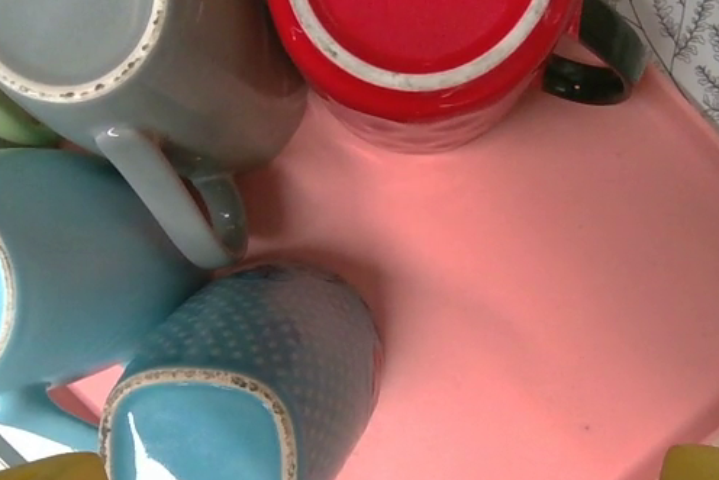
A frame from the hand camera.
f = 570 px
1. Estimate the position of the red mug with respect to the gripper's fingertips: three numbers x, y, z in centimeters, camera axes x right, y down, z forward.
(1.0, -9.6, 4.9)
